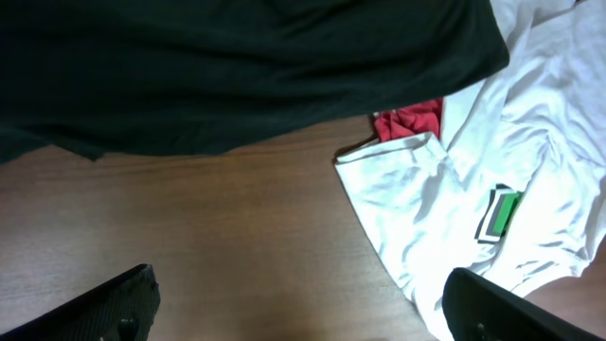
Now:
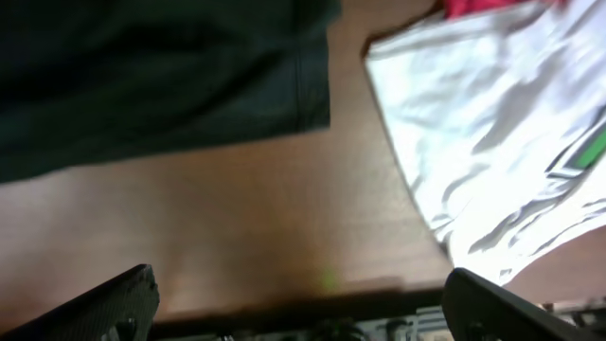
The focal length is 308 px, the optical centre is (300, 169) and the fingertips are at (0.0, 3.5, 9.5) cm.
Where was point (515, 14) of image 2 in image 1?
[416, 139]
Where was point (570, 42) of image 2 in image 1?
[450, 153]
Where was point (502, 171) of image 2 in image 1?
[437, 237]
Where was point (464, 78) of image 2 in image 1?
[397, 175]
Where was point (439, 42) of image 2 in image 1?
[378, 154]
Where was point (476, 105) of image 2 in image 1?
[408, 191]
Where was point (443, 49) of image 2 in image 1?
[381, 158]
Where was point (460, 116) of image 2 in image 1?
[399, 199]
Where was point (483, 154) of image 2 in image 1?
[420, 224]
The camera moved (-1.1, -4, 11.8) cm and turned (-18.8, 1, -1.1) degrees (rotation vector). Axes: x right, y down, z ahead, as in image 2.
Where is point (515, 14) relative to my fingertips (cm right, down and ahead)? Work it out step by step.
Match in image 1: (416, 139)
Lens distortion: small
Without the rotation = (416, 139) rotated by (18.8, -1, 1.1) degrees = (422, 33)
Parallax in x = 422 - 515 = -93 px
Pixels from centre = 422 - 300 = 122 px
Depth = (focal length * move right - pixels from centre * move ahead) / parallax = (308 * (-1.1) - 122 * 11.8) / (-93) = (-338.8 - 1439.6) / (-93) = -1778.4 / (-93) = 19.1 cm
Right of the camera: about 13.5 cm
Down from the camera: about -9.7 cm
Offset = (right, down, depth) - fingertips = (13.5, -9.7, 19.1) - (0.0, 3.5, 9.5) = (13.5, -13.2, 9.6) cm
Would the fingertips close on that exact spot? no
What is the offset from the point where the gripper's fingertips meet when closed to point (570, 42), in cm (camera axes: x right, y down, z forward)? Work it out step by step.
Match in image 1: (450, 153)
Lens distortion: small
Without the rotation = (450, 153) rotated by (18.8, -1, 1.1) degrees = (455, 50)
Parallax in x = 455 - 570 = -115 px
Pixels from centre = 455 - 300 = 155 px
Depth = (focal length * move right - pixels from centre * move ahead) / parallax = (308 * (-1.1) - 155 * 11.8) / (-115) = (-338.8 - 1829) / (-115) = -2167.8 / (-115) = 18.9 cm
Right of the camera: about 16.8 cm
Down from the camera: about -7.9 cm
Offset = (right, down, depth) - fingertips = (16.8, -7.9, 18.9) - (0.0, 3.5, 9.5) = (16.8, -11.4, 9.4) cm
Would the fingertips close on that exact spot? no
